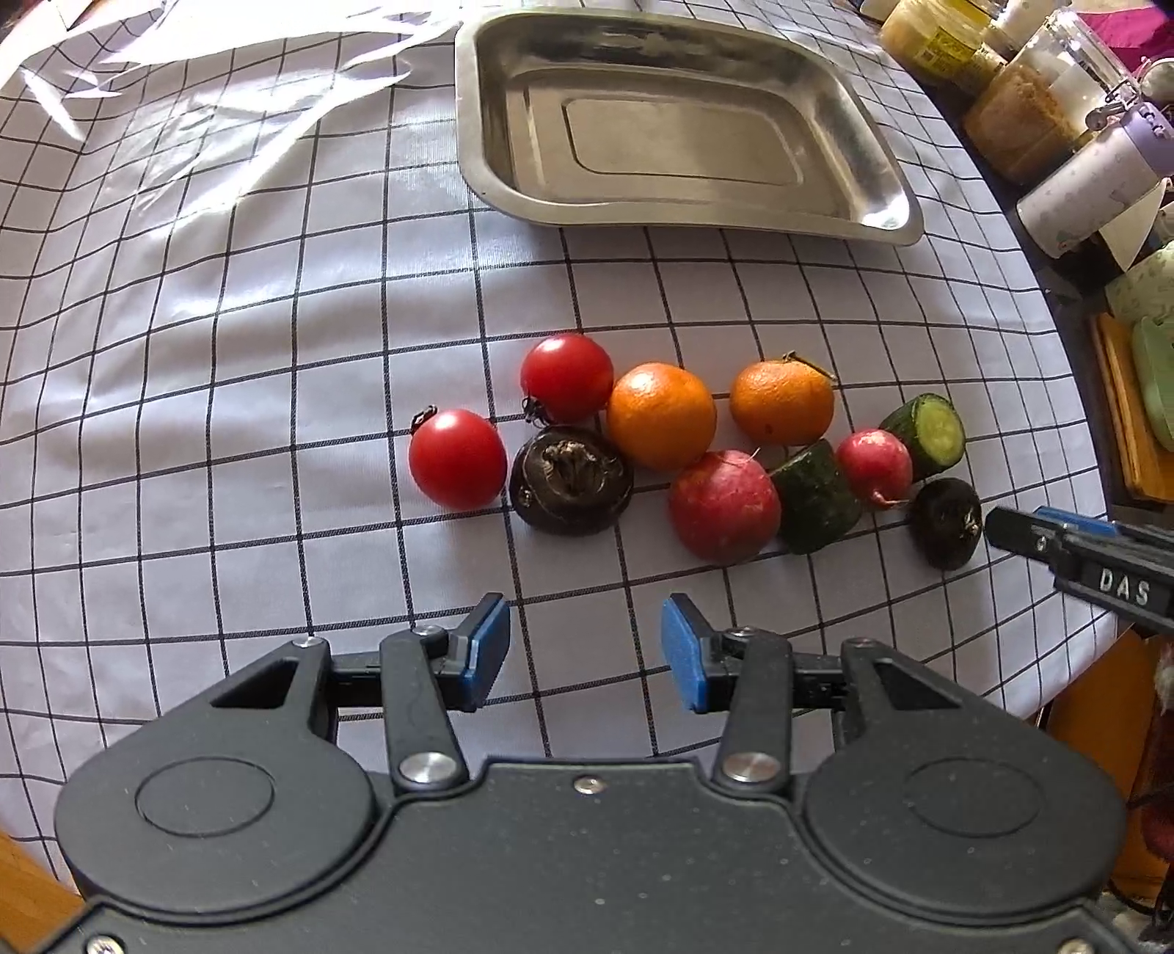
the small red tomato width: 4 cm
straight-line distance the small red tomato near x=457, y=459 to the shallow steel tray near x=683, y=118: 25 cm
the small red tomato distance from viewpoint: 18 cm
